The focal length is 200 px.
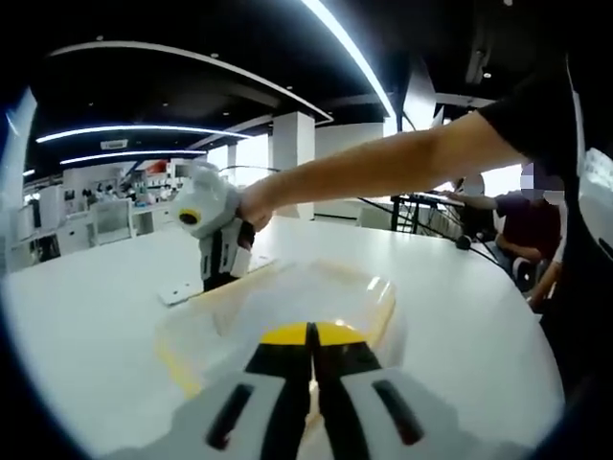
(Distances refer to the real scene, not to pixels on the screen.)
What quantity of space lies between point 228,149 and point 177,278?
649.3cm

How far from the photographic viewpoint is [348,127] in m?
4.862

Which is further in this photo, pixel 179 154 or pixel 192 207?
pixel 179 154

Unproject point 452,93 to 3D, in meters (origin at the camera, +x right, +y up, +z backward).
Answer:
(2.723, 2.585, -2.445)

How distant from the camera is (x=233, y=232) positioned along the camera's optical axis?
0.743ft

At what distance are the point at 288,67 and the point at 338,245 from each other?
10.646 ft

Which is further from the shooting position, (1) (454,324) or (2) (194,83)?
(2) (194,83)

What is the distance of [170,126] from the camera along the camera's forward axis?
3.663m

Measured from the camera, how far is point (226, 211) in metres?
0.221

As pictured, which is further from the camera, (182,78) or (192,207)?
(182,78)

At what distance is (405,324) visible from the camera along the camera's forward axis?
9.10 inches

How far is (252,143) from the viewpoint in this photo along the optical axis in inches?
217.28

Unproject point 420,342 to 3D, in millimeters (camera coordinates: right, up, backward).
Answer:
(135, -139, -191)

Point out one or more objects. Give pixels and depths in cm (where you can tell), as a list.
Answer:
- white tabletop (86,307)
- storage box (287,311)
- white power strip (180,293): 28.2 cm
- seated person (525,220)

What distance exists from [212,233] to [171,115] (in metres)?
4.874

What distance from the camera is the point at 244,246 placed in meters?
0.228

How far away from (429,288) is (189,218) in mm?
404

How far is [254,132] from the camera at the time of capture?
5309mm
